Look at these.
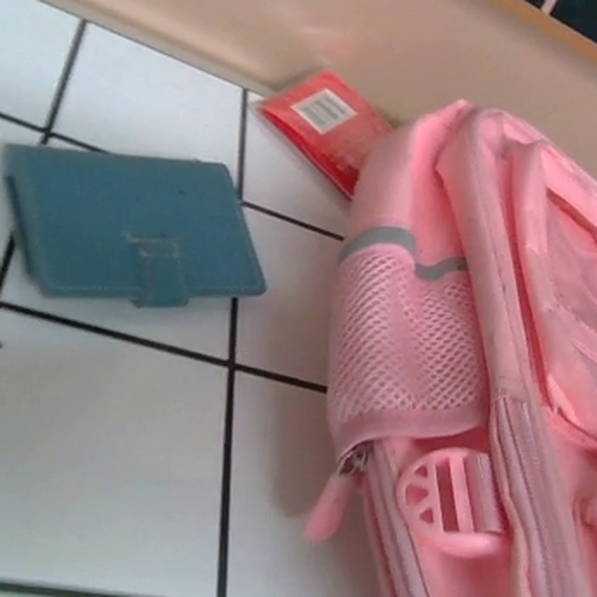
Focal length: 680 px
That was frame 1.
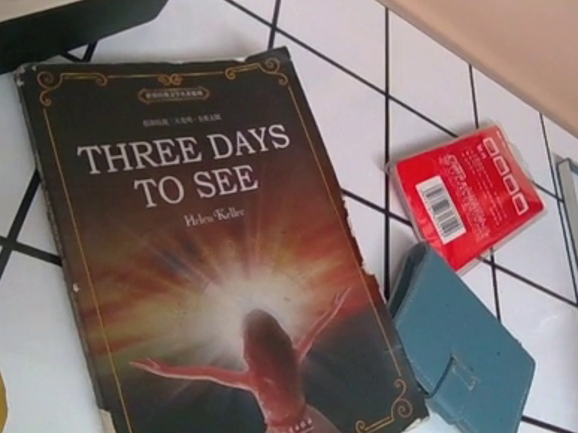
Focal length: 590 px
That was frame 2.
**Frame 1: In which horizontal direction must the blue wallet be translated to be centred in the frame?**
right

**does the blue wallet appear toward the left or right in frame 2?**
right

